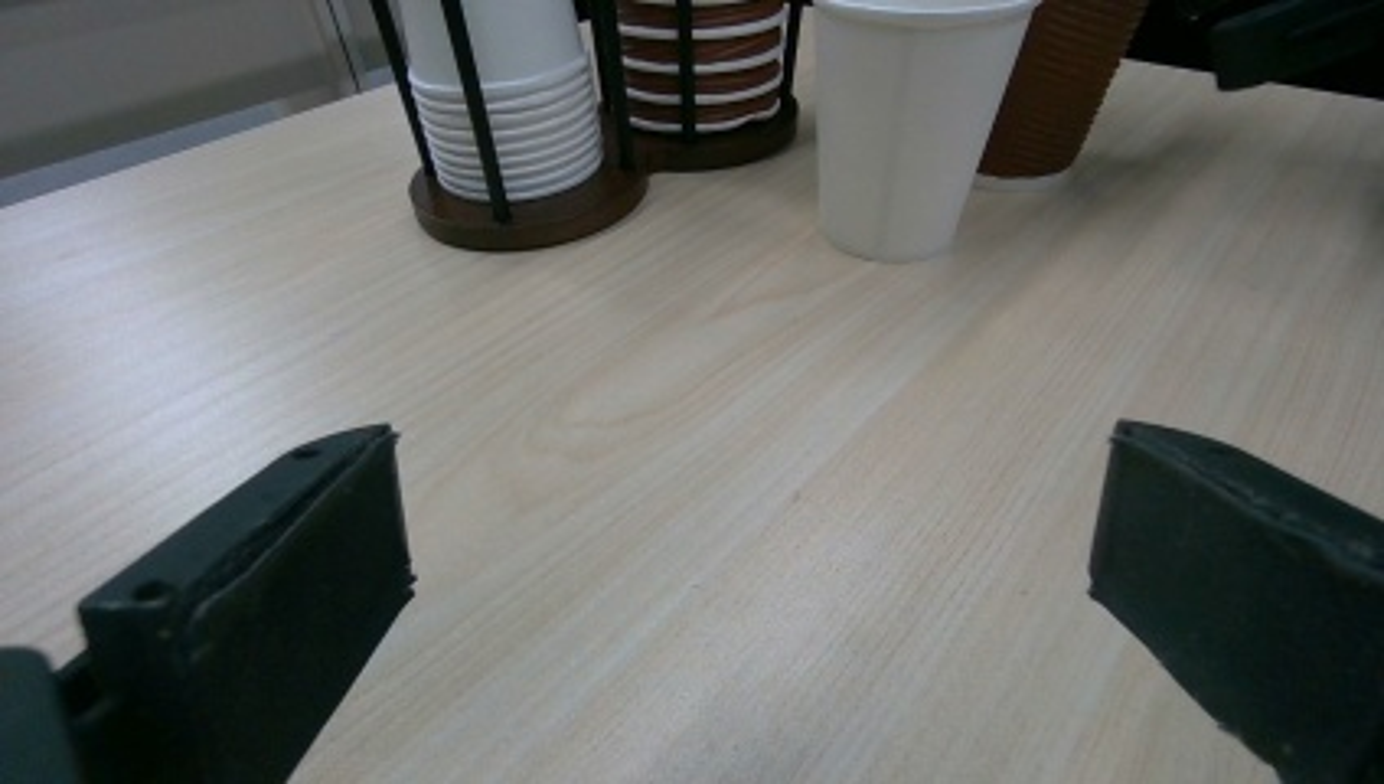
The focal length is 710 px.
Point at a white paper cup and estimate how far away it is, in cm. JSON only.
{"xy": [915, 57], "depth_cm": 21.6}
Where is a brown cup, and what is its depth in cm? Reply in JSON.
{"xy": [1078, 37], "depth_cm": 26.3}
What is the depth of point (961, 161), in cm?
24.7
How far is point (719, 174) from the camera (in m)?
0.336
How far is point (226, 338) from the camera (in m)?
0.254
